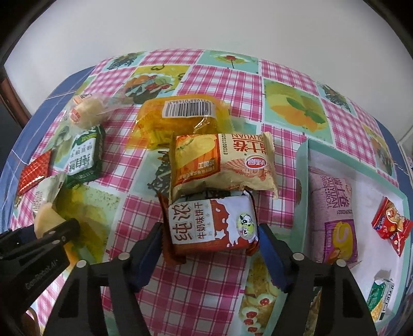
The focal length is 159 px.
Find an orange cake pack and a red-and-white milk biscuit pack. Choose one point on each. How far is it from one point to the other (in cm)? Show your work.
Orange cake pack: pixel (222, 166), depth ~ 11.4 cm
Red-and-white milk biscuit pack: pixel (212, 229), depth ~ 10.7 cm
Offset in the image plane ~ 4.5 cm
Depth offset = 11.4 - 10.7 = 0.7 cm
Distance = sqrt(offset in the image plane**2 + depth offset**2) = sqrt(4.5**2 + 0.7**2) = 4.6 cm
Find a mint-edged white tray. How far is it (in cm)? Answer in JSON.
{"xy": [306, 166], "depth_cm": 12.7}
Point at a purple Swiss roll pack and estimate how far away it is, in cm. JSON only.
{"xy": [333, 217], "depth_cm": 9.8}
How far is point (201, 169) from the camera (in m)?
0.112
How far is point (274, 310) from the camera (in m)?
0.093
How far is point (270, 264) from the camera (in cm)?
8.0
